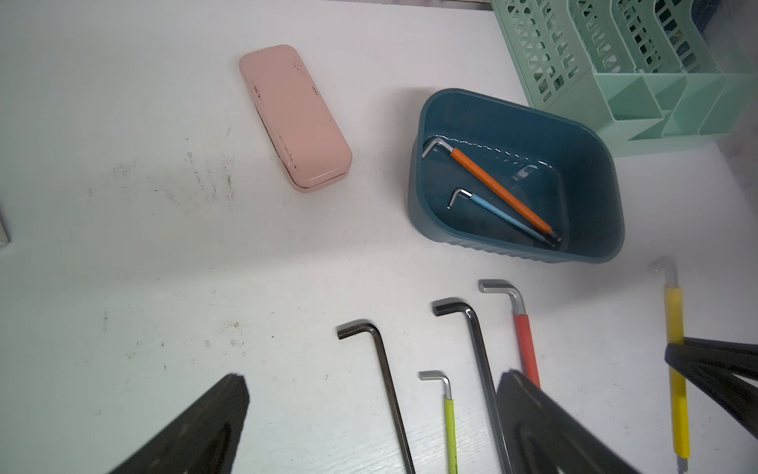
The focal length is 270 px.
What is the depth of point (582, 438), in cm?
6.4
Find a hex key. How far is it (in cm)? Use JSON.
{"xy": [364, 326], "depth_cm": 27.0}
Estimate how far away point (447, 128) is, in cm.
33.9
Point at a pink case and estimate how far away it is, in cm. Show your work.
Pixel: (312, 147)
Endpoints: (261, 50), (330, 183)
Size in the image = √((330 - 261)² + (183 - 50)²) = 150 px
Physical size ≈ 16.6 cm
Depth = focal length × physical size / size in the image = 270 × 16.6 / 150 = 29.9 cm
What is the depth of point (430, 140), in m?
0.34
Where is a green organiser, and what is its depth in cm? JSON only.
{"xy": [630, 70], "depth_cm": 34.5}
